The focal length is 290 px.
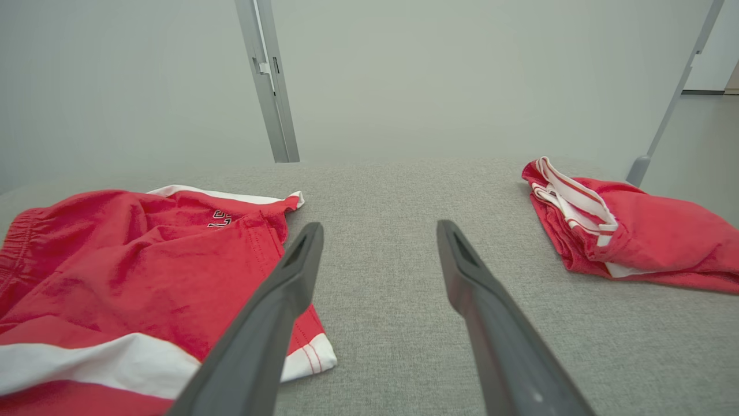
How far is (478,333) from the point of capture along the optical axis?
0.233 feet

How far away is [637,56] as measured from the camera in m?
0.621

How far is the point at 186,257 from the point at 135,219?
0.104 meters

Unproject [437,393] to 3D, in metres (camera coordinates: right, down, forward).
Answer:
(0.042, 0.112, 0.170)

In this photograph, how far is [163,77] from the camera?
685 mm

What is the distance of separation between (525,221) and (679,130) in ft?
2.638

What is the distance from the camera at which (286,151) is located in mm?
783

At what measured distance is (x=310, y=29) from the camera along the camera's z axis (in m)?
0.622

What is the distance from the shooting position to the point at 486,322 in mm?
69

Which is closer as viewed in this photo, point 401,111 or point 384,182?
point 384,182

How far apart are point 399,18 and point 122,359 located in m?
0.698

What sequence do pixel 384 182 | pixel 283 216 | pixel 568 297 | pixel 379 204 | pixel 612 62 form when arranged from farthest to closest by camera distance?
1. pixel 612 62
2. pixel 384 182
3. pixel 379 204
4. pixel 283 216
5. pixel 568 297

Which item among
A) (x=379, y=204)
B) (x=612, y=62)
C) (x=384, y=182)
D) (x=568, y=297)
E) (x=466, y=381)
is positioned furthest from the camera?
(x=612, y=62)

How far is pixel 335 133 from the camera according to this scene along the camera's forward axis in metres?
0.748

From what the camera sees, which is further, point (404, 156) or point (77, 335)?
point (404, 156)

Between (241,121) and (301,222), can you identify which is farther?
(241,121)

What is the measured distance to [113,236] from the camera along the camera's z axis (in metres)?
0.255

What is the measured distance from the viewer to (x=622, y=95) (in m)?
0.668

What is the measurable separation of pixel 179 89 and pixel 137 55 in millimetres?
113

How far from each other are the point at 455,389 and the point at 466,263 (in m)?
0.130

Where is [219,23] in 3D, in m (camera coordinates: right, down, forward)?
(-0.329, -0.409, 0.619)

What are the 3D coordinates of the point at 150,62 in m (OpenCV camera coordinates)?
(-0.521, -0.351, 0.665)

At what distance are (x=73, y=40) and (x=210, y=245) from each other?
82.1cm
